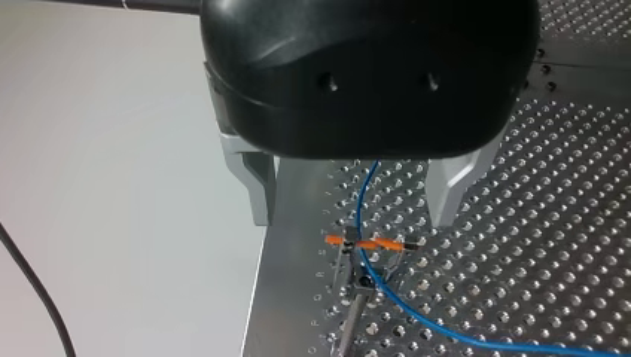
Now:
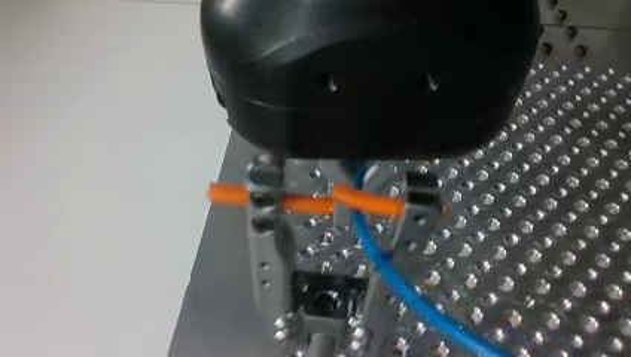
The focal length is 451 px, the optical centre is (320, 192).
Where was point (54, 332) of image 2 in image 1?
[175, 291]
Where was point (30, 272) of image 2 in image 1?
[152, 251]
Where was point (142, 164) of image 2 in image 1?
[218, 174]
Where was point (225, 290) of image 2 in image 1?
[284, 267]
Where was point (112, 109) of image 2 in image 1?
[190, 128]
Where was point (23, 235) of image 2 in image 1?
[142, 225]
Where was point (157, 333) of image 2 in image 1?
[242, 293]
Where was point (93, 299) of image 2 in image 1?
[197, 270]
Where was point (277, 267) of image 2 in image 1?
[348, 267]
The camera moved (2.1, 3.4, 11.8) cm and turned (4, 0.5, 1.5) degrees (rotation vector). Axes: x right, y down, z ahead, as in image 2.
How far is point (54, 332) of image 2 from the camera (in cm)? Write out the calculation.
In image 1: (175, 291)
Lens distortion: small
Without the rotation = (175, 291) rotated by (-4, -0.5, -1.5) degrees = (171, 329)
Disparity in x = 171 − 54 = 117 px
Pixels from centre = 171 − 320 = -149 px
Depth = (focal length × move right − pixels from centre × move ahead) / disparity = (451 × 2.1 − (-149) × 11.8) / 117 = (947.1 − (-1758.2)) / 117 = 2705.3 / 117 = 23.1 cm
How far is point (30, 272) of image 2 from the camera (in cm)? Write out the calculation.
In image 1: (152, 251)
Lens distortion: small
Without the rotation = (152, 251) rotated by (-4, -0.5, -1.5) degrees = (147, 288)
Disparity in x = 147 − 30 = 117 px
Pixels from centre = 147 − 320 = -173 px
Depth = (focal length × move right − pixels from centre × move ahead) / disparity = (451 × 2.1 − (-173) × 11.8) / 117 = (947.1 − (-2041.4)) / 117 = 2988.5 / 117 = 25.5 cm
